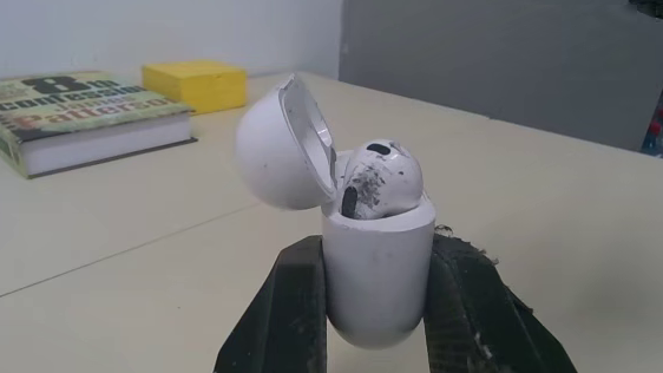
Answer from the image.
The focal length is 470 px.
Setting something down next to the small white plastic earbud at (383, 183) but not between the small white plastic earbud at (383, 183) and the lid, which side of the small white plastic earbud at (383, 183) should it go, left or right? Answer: right
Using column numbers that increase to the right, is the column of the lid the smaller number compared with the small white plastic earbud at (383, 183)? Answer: yes
